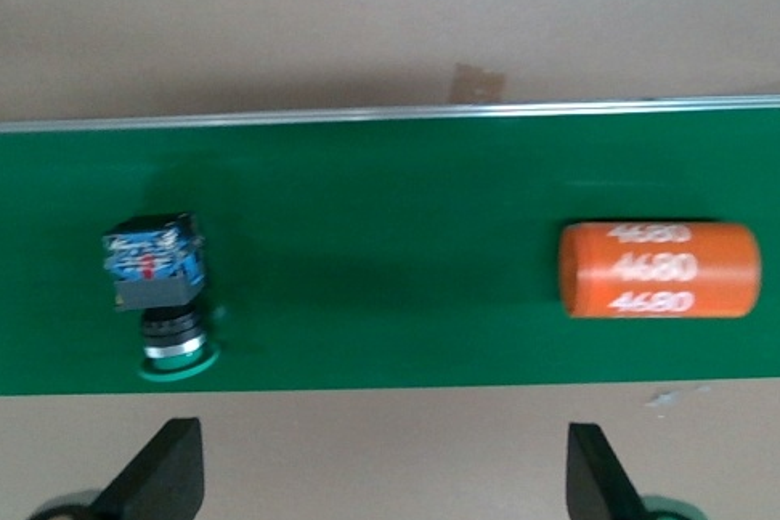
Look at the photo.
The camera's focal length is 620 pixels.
How far does the orange cylinder at x=662, y=272 sit from the gripper fingertips, in inches? -> 6.5 in
